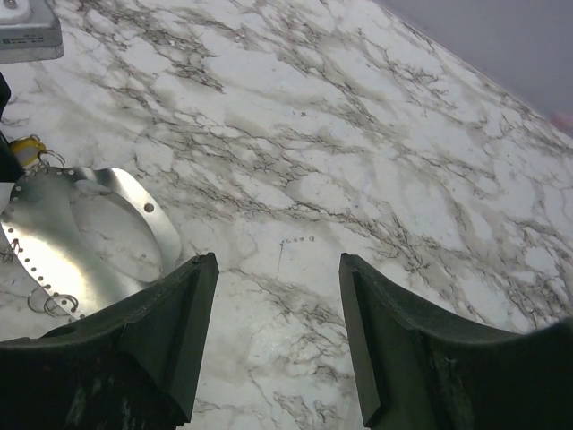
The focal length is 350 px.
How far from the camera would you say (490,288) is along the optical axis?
44.4 centimetres

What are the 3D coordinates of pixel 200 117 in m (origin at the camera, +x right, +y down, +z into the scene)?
(-0.103, -0.116, 0.408)

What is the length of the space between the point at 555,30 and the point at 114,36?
1.996 feet

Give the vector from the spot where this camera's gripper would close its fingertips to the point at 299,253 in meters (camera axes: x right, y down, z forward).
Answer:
(0.017, 0.020, 0.236)

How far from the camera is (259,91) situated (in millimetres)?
445

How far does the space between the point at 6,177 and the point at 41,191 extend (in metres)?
0.029

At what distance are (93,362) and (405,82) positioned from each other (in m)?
0.563

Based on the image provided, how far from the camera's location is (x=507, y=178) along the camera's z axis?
52.3 centimetres

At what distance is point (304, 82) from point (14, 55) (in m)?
0.344

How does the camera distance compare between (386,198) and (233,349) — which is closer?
(233,349)

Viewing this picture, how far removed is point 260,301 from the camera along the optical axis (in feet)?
1.166

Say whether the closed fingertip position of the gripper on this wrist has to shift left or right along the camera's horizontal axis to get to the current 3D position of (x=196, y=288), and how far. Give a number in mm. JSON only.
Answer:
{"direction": "left", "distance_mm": 27}

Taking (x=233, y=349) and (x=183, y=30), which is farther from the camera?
(x=183, y=30)

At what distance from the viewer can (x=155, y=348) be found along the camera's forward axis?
8.7 centimetres

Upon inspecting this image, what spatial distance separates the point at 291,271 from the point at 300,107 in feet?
0.706

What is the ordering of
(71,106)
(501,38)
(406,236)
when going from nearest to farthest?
(71,106), (406,236), (501,38)

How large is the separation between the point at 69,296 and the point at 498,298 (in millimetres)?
479

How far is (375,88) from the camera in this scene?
507 millimetres

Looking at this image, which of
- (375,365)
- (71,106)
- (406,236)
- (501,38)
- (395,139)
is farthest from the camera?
(501,38)

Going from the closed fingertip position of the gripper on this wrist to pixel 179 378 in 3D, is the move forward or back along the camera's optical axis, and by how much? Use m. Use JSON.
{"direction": "back", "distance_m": 0.045}

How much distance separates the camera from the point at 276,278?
36.9cm

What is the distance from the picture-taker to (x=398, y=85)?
0.524 metres

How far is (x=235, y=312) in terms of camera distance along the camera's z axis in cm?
34.5

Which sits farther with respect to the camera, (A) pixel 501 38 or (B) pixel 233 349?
(A) pixel 501 38

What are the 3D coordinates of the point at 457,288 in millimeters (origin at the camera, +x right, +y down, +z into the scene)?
(208, 88, 429)

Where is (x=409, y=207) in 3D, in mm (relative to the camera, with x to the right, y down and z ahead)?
(155, -13, 451)

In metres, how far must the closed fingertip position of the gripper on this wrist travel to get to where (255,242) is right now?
0.229
